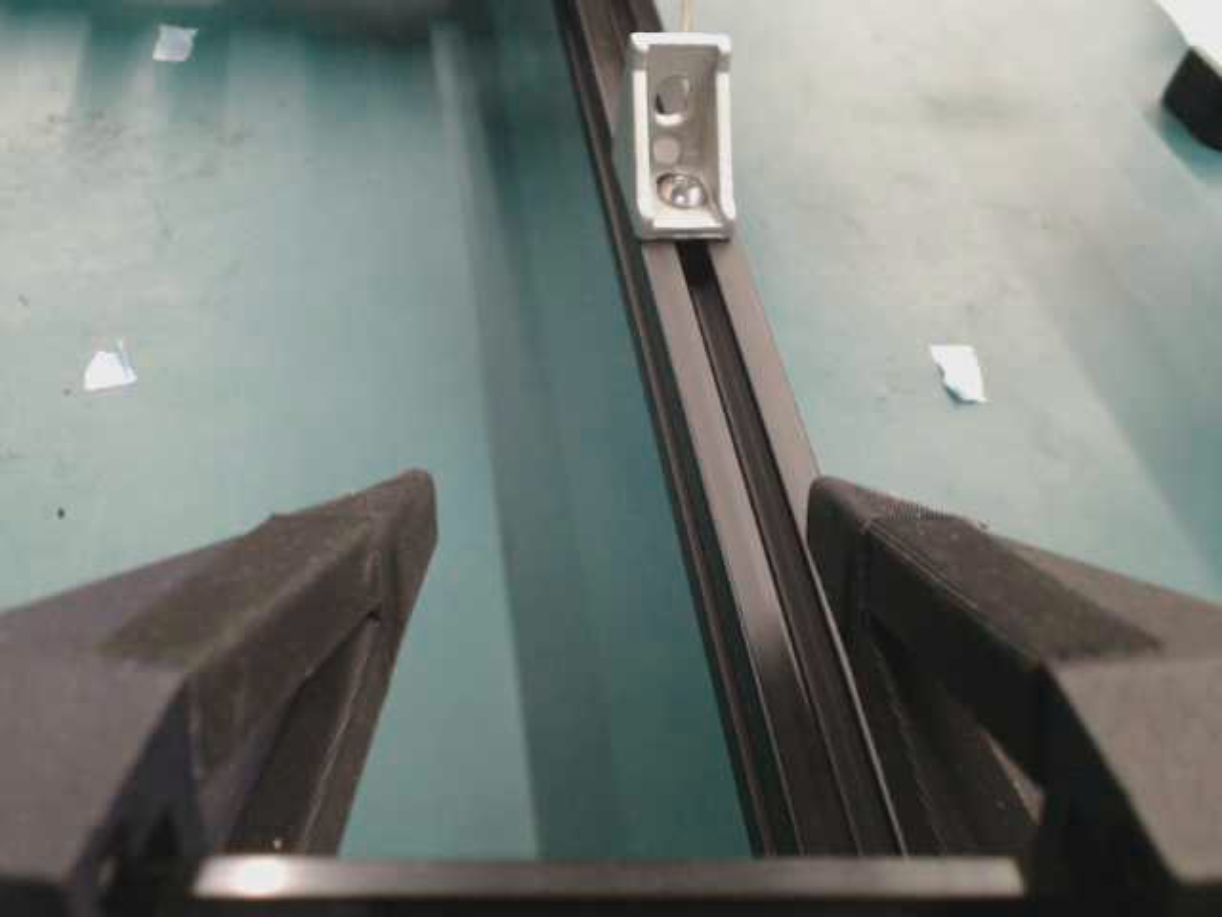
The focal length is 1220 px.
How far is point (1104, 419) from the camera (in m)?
0.265
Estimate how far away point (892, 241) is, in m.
0.302
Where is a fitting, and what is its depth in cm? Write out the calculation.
Position in the image: (682, 134)
Edges: (615, 137), (729, 133)
Size in pixels = √((729 - 615)² + (137 - 133)²) = 114 px
Actual size ≈ 2.3 cm
Distance = focal length × actual size / size in pixels = 1220 × 2.3 / 114 = 24.6 cm
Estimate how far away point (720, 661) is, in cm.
18.0
